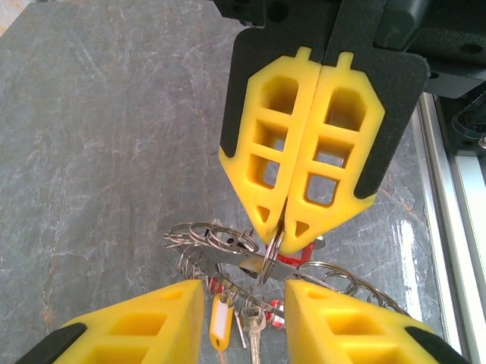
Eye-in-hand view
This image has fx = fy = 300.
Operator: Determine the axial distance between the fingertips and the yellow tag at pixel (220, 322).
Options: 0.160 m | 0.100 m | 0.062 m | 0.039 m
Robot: 0.100 m
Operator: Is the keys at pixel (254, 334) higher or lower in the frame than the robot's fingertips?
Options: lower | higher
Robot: lower
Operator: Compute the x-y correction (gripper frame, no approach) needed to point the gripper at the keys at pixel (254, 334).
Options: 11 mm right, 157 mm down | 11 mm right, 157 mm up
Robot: 11 mm right, 157 mm down
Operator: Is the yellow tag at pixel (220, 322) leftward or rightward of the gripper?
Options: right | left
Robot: left
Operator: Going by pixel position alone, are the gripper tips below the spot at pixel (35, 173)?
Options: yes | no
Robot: yes
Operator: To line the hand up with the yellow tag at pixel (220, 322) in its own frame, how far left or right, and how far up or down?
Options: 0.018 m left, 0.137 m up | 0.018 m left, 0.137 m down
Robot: 0.018 m left, 0.137 m down
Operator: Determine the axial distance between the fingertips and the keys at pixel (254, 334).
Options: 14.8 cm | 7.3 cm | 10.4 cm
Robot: 10.4 cm
